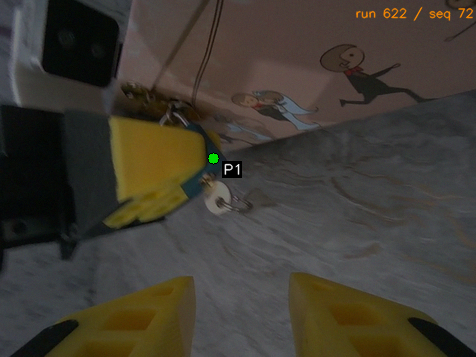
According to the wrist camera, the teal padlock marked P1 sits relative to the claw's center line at 1 inch up.
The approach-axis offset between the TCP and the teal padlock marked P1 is 2 inches.
